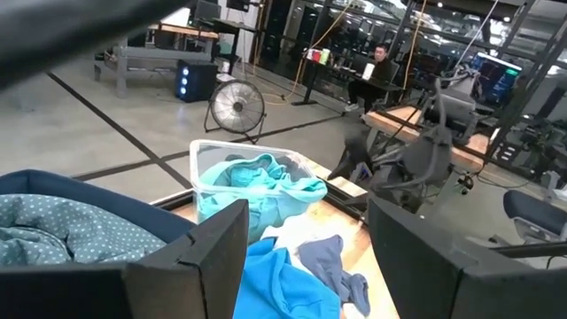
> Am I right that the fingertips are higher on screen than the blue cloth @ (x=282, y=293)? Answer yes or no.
Yes
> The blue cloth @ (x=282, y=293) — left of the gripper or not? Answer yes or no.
Yes
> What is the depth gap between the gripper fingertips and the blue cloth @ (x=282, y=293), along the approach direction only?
Approx. 0.279 m
